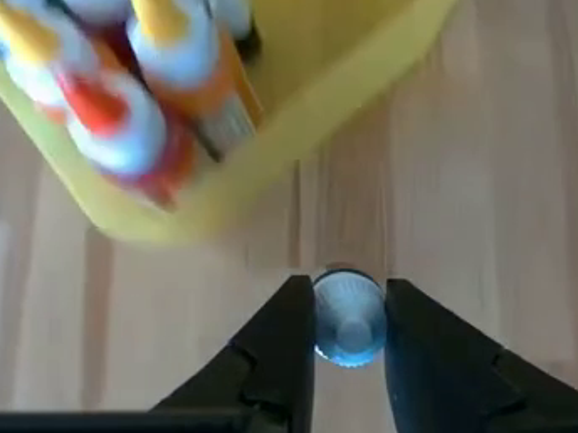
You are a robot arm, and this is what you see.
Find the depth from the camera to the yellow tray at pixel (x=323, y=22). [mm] Roughly 282 mm
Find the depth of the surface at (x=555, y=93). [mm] Roughly 255 mm
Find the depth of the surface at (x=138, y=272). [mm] Roughly 264 mm
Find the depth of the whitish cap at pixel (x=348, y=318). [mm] Roughly 98 mm
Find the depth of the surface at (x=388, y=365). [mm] Roughly 95 mm
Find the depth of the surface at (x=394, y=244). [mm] Roughly 249 mm
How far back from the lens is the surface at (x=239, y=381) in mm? Roughly 64 mm
